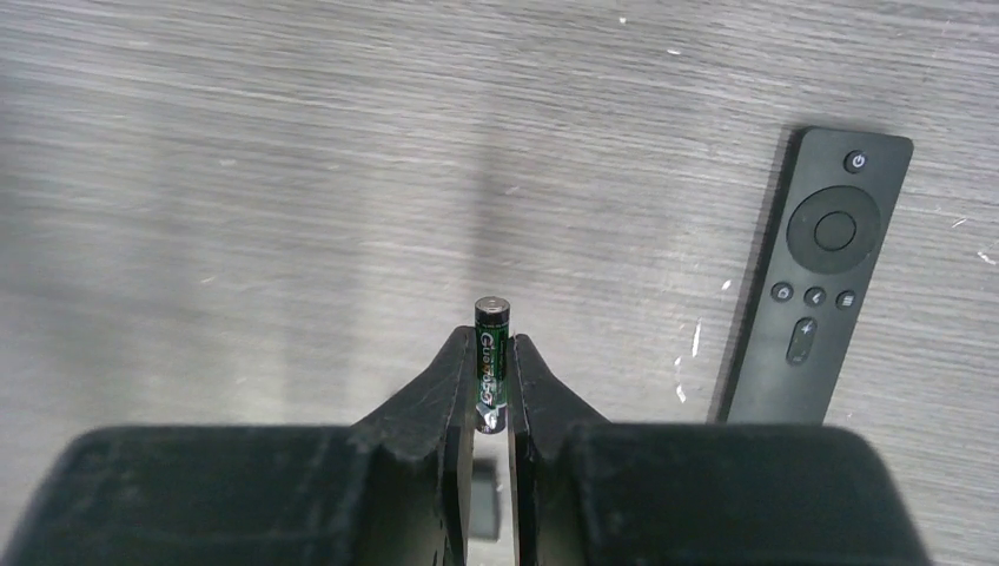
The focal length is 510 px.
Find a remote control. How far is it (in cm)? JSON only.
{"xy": [844, 171], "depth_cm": 17.8}
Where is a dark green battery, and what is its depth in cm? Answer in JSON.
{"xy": [490, 305], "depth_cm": 14.3}
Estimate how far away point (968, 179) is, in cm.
18.6
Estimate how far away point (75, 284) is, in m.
0.229
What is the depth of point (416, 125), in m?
0.197
